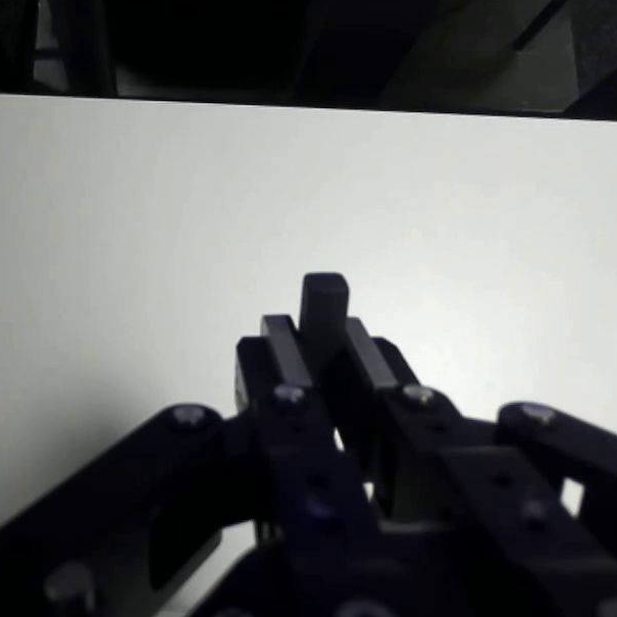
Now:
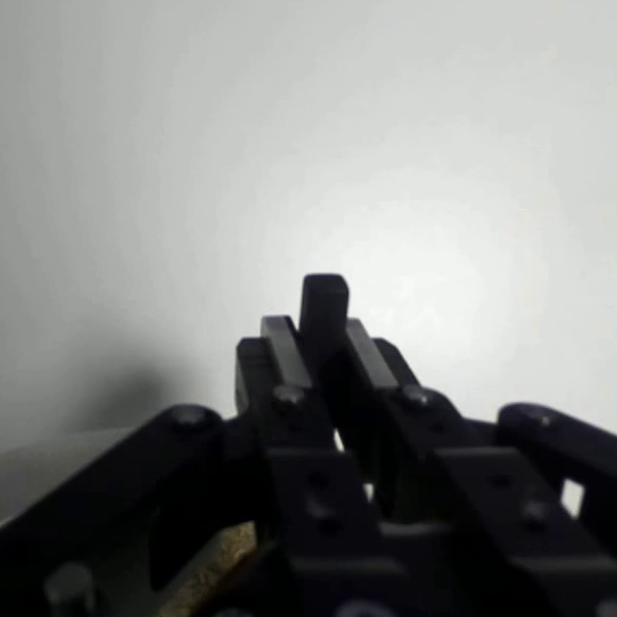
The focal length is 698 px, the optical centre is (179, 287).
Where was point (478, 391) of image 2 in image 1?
hidden
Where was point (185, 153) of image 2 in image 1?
[183, 332]
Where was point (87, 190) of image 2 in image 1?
[97, 369]
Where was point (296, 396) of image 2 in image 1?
on the gripper
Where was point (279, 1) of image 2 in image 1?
[260, 194]
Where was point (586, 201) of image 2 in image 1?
[552, 357]
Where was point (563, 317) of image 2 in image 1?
hidden
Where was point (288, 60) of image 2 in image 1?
[270, 245]
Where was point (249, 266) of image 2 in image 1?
hidden
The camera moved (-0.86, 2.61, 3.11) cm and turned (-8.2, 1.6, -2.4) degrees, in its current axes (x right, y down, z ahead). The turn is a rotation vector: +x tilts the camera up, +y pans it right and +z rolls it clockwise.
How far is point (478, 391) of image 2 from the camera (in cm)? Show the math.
In image 1: hidden, so can't triangulate
Estimated depth ≈ 25.5 cm
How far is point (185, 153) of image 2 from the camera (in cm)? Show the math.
In image 1: (183, 332)
Lens distortion: small
Without the rotation = (183, 332) rotated by (8.2, -1.6, 2.4) degrees = (164, 232)
Parallax in y = 232 - 153 = 79 px
Pixels from centre = 232 - 287 = -55 px
Depth = (focal length · move down - pixels from centre · move ahead) / parallax = (698 · 2.61 - (-55) · 3.11) / 79 = (1821.78 - (-171.05)) / 79 = 1992.83 / 79 = 25.2 cm
